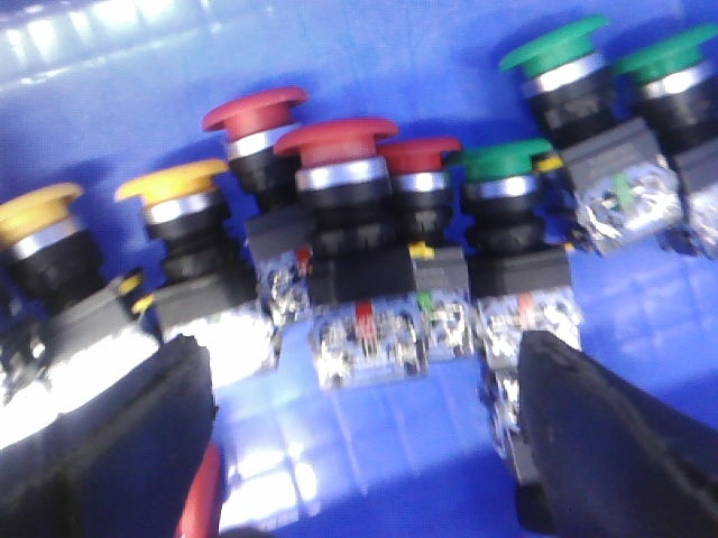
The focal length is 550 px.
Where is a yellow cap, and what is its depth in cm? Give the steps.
Location: (34, 212)
Edge pixels: (29, 192), (45, 227)
Apparent size = sqrt((45 - 29)^2 + (227 - 192)^2) = 38 px
Physical size: about 1.2 cm
Depth = focal length * physical size / apparent size = 550 * 1.2 / 38 = 17.4 cm
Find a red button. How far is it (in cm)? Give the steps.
Location: (263, 111)
Edge pixels: (203, 129), (307, 98)
Apparent size = sqrt((307 - 203)^2 + (129 - 98)^2) = 109 px
Physical size: about 3.6 cm
Depth = focal length * physical size / apparent size = 550 * 3.6 / 109 = 18.2 cm
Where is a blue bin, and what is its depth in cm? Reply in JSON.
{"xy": [110, 83], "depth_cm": 20.2}
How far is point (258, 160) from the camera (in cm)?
18.3
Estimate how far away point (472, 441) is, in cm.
22.1
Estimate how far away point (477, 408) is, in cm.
22.0
